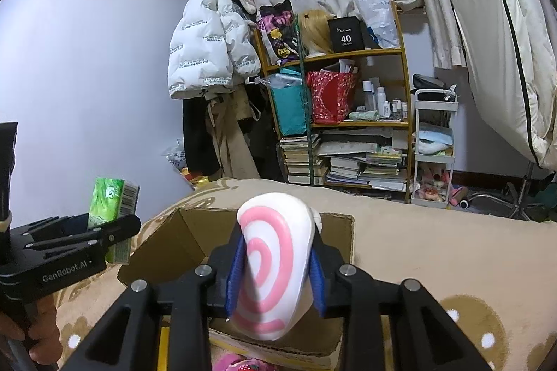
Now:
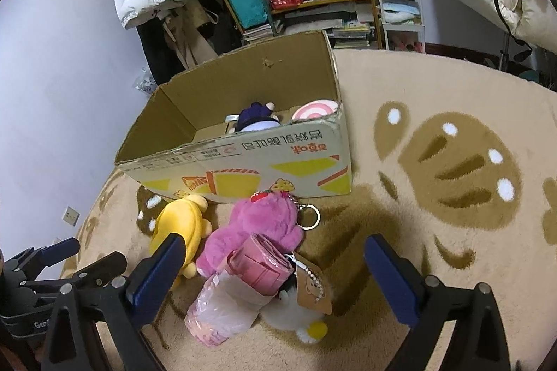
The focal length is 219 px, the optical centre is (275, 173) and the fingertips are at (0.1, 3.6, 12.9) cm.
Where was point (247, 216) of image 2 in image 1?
out of view
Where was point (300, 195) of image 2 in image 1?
[284, 367]
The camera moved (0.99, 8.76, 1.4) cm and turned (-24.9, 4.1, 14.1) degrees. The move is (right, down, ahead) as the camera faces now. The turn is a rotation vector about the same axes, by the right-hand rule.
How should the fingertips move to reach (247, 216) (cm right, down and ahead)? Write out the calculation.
Match in image 1: out of view, so can't triangulate
Estimated depth ≈ 18.3 cm
Right of the camera = (x - centre x) * depth / focal length = (247 - 275) * 18.3 / 219 = -2.3 cm
Down from the camera = (y - centre y) * depth / focal length = (216 - 173) * 18.3 / 219 = 3.6 cm
Offset = (right, down, depth) - fingertips = (-2.3, 3.6, 18.3) - (0.1, 3.6, 12.9) = (-2.4, 0.0, 5.4) cm
Is that point where the fingertips would close? no
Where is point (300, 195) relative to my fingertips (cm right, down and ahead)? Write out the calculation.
Match in image 1: (284, 367)
Lens distortion: too large to triangulate
Estimated depth ≈ 21.6 cm
Right of the camera = (x - centre x) * depth / focal length = (300 - 275) * 21.6 / 219 = 2.5 cm
Down from the camera = (y - centre y) * depth / focal length = (195 - 173) * 21.6 / 219 = 2.2 cm
Offset = (right, down, depth) - fingertips = (2.5, 2.2, 21.6) - (0.1, 3.6, 12.9) = (2.4, -1.4, 8.7) cm
Is that point where the fingertips would close? no
